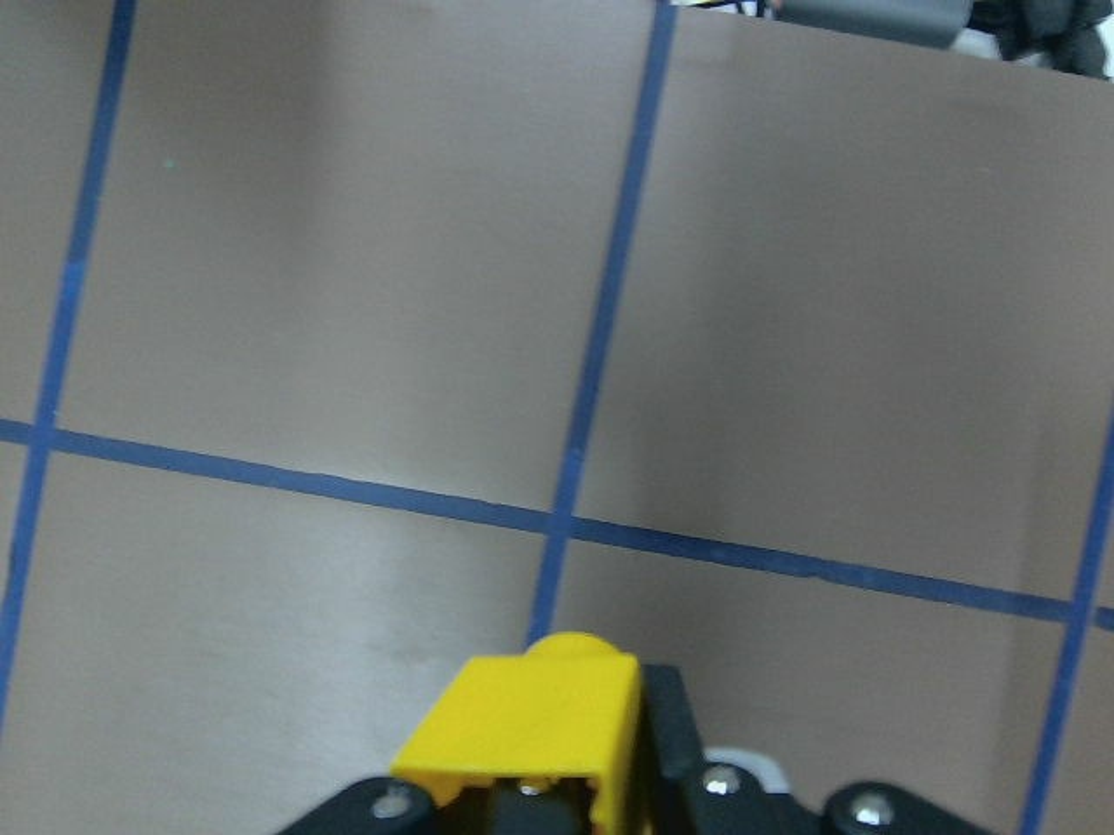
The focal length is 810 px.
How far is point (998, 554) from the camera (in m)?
0.377
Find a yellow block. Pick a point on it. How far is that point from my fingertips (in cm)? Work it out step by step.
Where the fingertips would meet: at (624, 710), depth ≈ 16.0 cm
Yellow block: at (550, 712), depth ≈ 12.9 cm
Ahead = object depth − fingertip depth = 12.9 − 16.0 = -3.1 cm
Right of the fingertips ≈ -1.4 cm
Down from the fingertips ≈ -1.1 cm
Distance = √(ahead² + right² + down²) = √((-3.1)² + (-1.4)² + (-1.1)²) = 3.6 cm
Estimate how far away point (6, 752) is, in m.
0.377
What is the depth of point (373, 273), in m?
0.370
